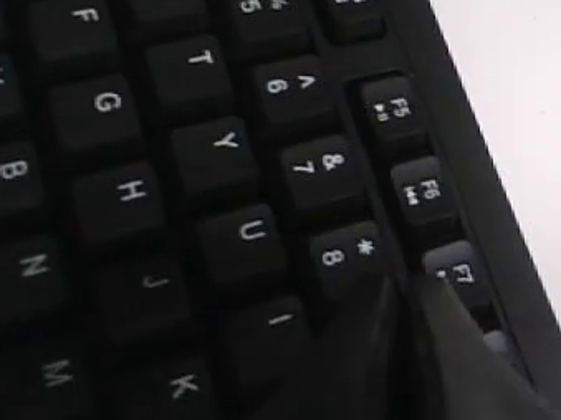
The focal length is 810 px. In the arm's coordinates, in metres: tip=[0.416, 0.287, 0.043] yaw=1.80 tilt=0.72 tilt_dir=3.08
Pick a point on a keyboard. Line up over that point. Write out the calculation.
Keyboard: pixel (164, 103)
Going straight down, the gripper lands at: (348, 387)
Gap right in the picture ≈ -0.039 m
Gap up in the picture ≈ 0.053 m
Picture right, in the arm's axes = (cos(yaw), sin(yaw)) = (cos(1.80), sin(1.80)) = (-0.227, 0.974)
Picture up, in the arm's axes = (-sin(yaw), cos(yaw)) = (-0.974, -0.227)
Move = gap right · picture right + gap up · picture up = -0.039 · (-0.227, 0.974) + 0.053 · (-0.974, -0.227) = (-0.043, -0.050) m
New position = tip + move = (0.416, 0.287) + (-0.043, -0.050) = (0.373, 0.237) m
Length of the move = √((-0.043)² + (-0.050)²) = 0.066 m
Lined up to begin with (within 0.02 m)? 0.066 ≥ 0.02, so no
